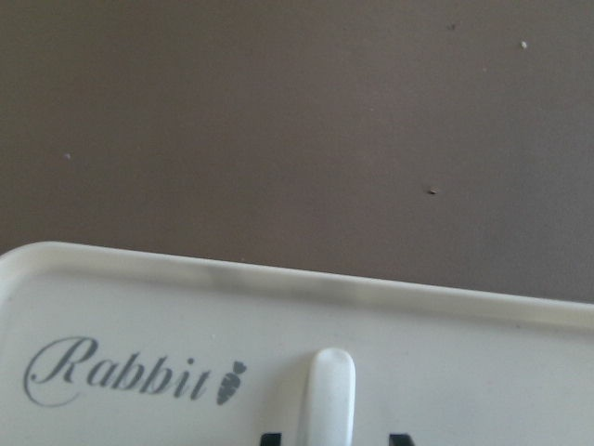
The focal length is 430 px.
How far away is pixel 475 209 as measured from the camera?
7.58 inches

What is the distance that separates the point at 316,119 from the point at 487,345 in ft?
0.410

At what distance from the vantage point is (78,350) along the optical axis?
0.568 feet

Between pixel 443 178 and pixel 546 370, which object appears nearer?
pixel 546 370

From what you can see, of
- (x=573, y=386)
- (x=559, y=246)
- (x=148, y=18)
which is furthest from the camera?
(x=148, y=18)

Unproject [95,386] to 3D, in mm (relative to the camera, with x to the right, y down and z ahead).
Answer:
(-80, 65, 169)

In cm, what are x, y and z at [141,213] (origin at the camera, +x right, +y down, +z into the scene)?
(-7.1, -0.4, 19.5)

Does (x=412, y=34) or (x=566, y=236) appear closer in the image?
(x=566, y=236)

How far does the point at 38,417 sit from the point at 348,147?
6.75 inches

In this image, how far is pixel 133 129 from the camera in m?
0.209

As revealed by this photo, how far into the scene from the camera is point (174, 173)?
202 mm

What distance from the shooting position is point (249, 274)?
0.576 feet

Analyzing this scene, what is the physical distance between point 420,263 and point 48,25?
230 millimetres

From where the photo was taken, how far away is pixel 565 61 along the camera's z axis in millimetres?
216

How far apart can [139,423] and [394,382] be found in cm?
10.0

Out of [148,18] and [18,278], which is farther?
[148,18]

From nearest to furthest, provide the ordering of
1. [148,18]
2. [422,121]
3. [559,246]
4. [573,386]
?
[573,386], [559,246], [422,121], [148,18]

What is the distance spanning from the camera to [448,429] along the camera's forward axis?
0.162 meters

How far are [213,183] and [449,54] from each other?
0.136 metres

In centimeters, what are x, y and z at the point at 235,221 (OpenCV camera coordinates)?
(-2.8, 0.0, 19.3)

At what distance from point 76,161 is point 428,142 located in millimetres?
168

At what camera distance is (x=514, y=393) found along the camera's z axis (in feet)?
0.541

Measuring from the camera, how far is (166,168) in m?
0.202
